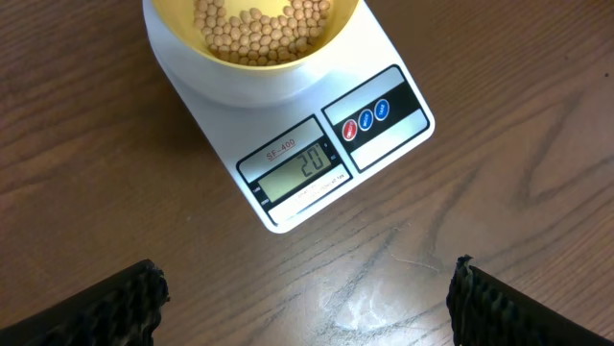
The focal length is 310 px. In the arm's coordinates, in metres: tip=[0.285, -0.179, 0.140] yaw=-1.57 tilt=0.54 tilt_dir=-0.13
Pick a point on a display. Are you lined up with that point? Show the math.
Display: pixel (301, 168)
Going straight down, the gripper lands at: (293, 230)
Error right in the picture ≈ 0.005 m
Error up in the picture ≈ 0.047 m
Picture right, in the arm's axes = (cos(yaw), sin(yaw)) = (cos(-1.57), sin(-1.57)) = (0.001, -1.000)
Picture up, in the arm's axes = (-sin(yaw), cos(yaw)) = (1.000, 0.001)
Move = error right * picture right + error up * picture up = 0.005 * (0.001, -1.000) + 0.047 * (1.000, 0.001) = (0.047, -0.005) m
Goal = tip + move = (0.285, -0.179) + (0.047, -0.005) = (0.332, -0.184) m
Distance to move = sqrt(0.047^2 + (-0.005)^2) = 0.047 m
Lined up (within 0.02 m)? 0.047 >= 0.02, so no
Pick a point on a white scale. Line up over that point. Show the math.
White scale: pixel (301, 147)
Going straight down, the gripper lands at: (293, 230)
Error right in the picture ≈ 0.005 m
Error up in the picture ≈ 0.062 m
Picture right, in the arm's axes = (cos(yaw), sin(yaw)) = (cos(-1.57), sin(-1.57)) = (0.001, -1.000)
Picture up, in the arm's axes = (-sin(yaw), cos(yaw)) = (1.000, 0.001)
Move = error right * picture right + error up * picture up = 0.005 * (0.001, -1.000) + 0.062 * (1.000, 0.001) = (0.062, -0.005) m
Goal = tip + move = (0.285, -0.179) + (0.062, -0.005) = (0.347, -0.184) m
Distance to move = sqrt(0.062^2 + (-0.005)^2) = 0.062 m
Lined up before the move (within 0.02 m)? 0.062 >= 0.02, so no
